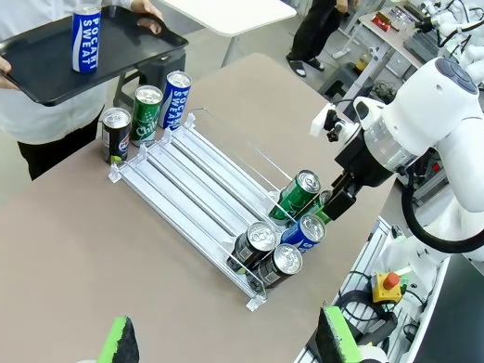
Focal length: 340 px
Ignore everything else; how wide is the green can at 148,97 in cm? 4.7 centimetres
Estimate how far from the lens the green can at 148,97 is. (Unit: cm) 58.9 centimetres
